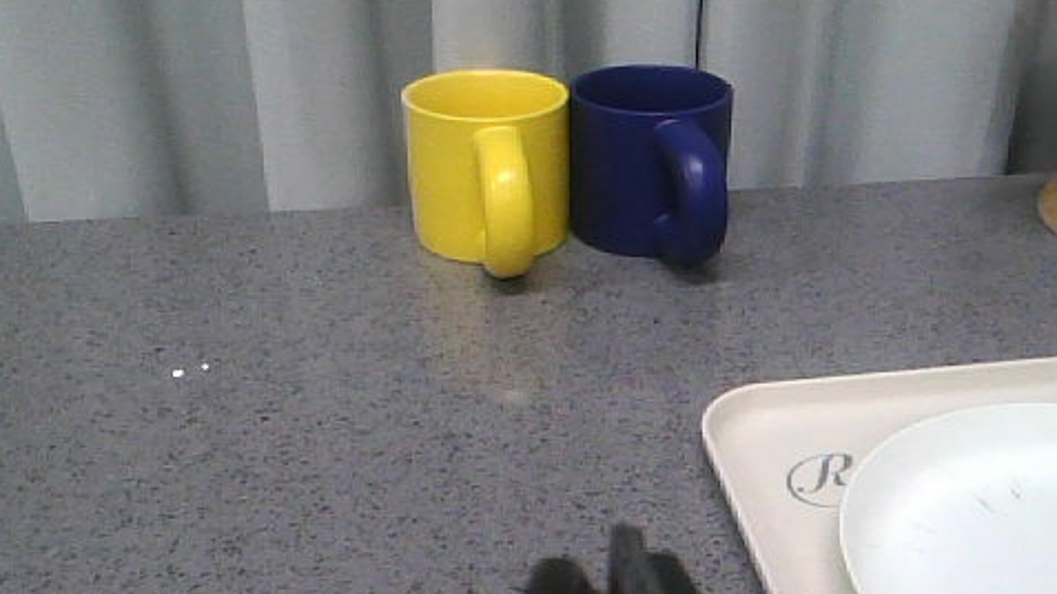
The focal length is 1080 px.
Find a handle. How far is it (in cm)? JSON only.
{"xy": [508, 213], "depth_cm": 52.2}
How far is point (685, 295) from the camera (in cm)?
55.2
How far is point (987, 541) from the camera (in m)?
0.39
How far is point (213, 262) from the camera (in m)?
0.58
